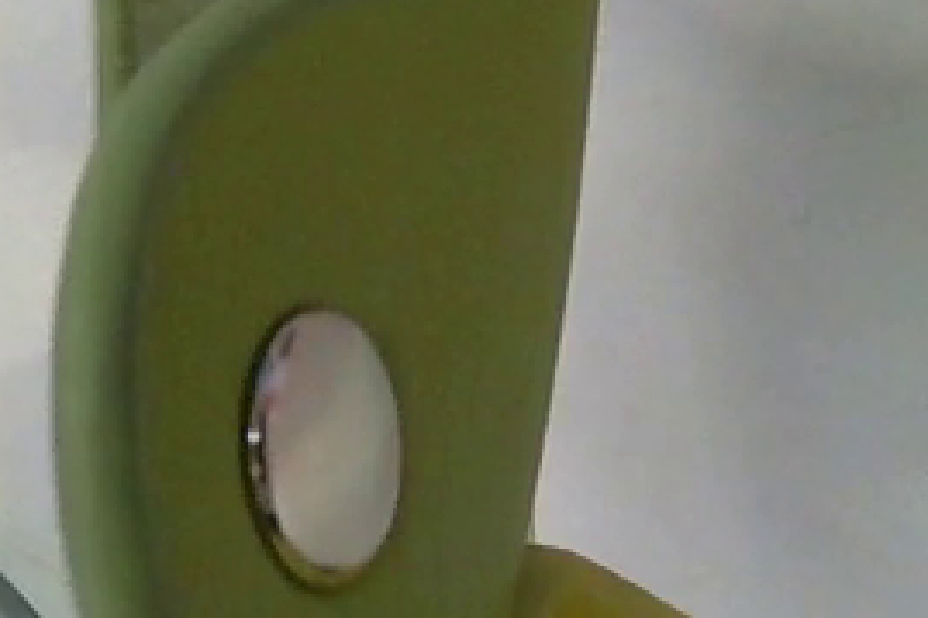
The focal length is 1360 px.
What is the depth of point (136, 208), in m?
0.05
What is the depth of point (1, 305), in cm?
41.2
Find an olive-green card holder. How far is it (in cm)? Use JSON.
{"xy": [326, 360], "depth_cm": 5.7}
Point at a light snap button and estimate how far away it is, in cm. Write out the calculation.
Pixel: (326, 440)
Edges: (324, 309), (324, 581)
Apparent size = 581 - 309 = 272 px
Actual size ≈ 1.1 cm
Distance = focal length * actual size / apparent size = 1360 * 1.1 / 272 = 5.5 cm
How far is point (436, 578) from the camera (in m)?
0.06
